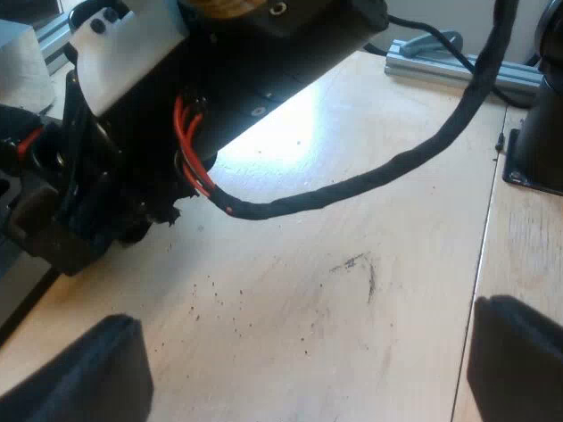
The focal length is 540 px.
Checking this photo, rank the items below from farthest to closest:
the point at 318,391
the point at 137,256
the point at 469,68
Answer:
1. the point at 469,68
2. the point at 137,256
3. the point at 318,391

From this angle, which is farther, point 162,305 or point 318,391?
point 162,305

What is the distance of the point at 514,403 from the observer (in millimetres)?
97

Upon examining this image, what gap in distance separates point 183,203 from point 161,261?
6.3 centimetres

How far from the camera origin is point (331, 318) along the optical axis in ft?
1.22

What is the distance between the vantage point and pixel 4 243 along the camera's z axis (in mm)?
345

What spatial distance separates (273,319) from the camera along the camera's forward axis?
0.37 m

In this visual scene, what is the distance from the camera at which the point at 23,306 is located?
370 mm

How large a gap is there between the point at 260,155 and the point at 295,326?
0.19 metres

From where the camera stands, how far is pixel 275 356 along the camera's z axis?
0.35 meters

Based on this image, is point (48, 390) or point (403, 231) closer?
point (48, 390)

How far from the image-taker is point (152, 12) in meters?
0.20

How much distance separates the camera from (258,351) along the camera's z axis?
35.3 centimetres

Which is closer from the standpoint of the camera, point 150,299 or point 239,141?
point 150,299

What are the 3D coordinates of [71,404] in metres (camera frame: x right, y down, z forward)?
(-0.033, 0.031, 0.087)

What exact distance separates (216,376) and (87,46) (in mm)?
213

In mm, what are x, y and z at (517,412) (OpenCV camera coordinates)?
(42, 36, 95)

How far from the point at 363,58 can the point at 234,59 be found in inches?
17.90

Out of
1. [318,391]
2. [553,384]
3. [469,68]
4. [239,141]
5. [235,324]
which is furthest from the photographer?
[469,68]

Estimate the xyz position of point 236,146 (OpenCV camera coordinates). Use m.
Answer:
(-0.042, -0.060, 0.506)

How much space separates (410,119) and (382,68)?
0.10 meters

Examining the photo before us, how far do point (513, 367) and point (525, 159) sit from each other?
0.42 meters

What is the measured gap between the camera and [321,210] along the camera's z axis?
44.9cm
